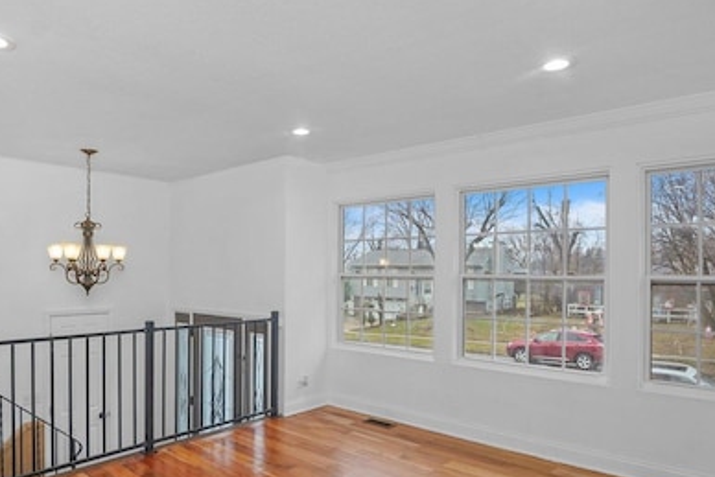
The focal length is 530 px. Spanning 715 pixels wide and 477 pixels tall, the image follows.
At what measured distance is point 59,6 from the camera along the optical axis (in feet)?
7.04

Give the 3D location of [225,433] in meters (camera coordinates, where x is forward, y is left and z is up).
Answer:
(4.29, 1.12, -1.66)

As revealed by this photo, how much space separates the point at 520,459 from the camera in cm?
395

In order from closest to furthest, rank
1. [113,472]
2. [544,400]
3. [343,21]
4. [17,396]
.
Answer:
[343,21], [113,472], [544,400], [17,396]

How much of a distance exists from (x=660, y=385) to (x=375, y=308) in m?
2.44

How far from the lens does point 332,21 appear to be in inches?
94.1

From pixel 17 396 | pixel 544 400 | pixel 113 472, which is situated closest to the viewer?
pixel 113 472

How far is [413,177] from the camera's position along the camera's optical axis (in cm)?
491

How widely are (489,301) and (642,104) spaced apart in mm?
1797

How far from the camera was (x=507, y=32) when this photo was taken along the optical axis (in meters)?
2.58

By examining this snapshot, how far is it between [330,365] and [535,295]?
2162 mm

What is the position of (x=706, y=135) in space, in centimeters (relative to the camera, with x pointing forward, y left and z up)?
(356, -217, 63)

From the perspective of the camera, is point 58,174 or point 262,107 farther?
point 58,174

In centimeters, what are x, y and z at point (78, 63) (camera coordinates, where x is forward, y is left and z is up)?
(274, 150, 93)

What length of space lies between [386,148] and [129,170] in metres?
2.84

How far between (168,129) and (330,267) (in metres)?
2.20

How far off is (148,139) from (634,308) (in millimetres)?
3888

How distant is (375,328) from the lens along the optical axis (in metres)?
5.21

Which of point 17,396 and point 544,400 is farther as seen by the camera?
point 17,396

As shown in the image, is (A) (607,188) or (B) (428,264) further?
(B) (428,264)

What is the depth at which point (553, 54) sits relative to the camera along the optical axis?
2.85 metres

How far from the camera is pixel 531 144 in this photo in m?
4.24

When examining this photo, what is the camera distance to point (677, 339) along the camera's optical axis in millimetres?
3679
